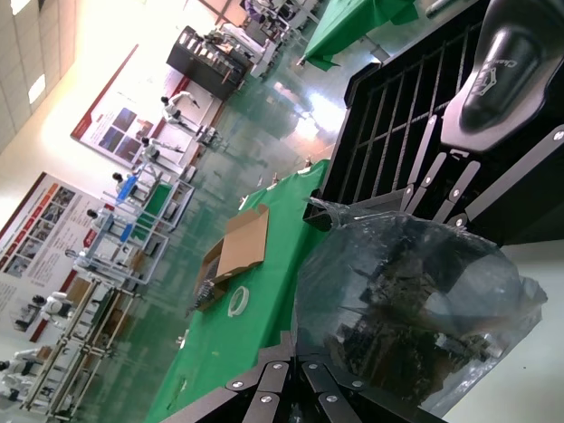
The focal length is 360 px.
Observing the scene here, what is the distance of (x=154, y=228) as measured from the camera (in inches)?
255.16

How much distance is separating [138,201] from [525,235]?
22.160 feet

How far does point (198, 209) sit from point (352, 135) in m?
5.595

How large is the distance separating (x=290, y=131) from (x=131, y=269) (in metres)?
4.141

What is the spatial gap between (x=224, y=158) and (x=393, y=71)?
5.739 m

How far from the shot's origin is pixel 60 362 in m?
5.773

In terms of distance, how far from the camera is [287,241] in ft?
3.312

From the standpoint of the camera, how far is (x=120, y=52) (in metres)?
7.377

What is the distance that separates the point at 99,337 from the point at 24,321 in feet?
5.522

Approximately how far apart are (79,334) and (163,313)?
6.889ft

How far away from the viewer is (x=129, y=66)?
7.413m

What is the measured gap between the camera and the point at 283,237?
1.035 metres

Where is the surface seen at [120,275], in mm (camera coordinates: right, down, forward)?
(-2853, 1139, 6226)

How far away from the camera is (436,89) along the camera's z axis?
1.670 ft

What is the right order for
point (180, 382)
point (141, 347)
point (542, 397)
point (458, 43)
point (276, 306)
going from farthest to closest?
point (141, 347)
point (180, 382)
point (276, 306)
point (458, 43)
point (542, 397)

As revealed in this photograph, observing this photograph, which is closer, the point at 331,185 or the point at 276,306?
the point at 331,185

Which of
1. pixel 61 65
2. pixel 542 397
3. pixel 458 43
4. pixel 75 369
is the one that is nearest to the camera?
pixel 542 397

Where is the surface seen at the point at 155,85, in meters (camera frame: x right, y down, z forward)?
(-2.724, -2.706, 7.572)

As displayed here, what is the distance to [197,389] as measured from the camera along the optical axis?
1.010 metres

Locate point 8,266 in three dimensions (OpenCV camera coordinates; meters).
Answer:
(-5.000, 1.010, 6.359)

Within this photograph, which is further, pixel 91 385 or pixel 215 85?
pixel 215 85

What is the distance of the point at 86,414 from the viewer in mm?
5448

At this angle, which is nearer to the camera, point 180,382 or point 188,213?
point 180,382
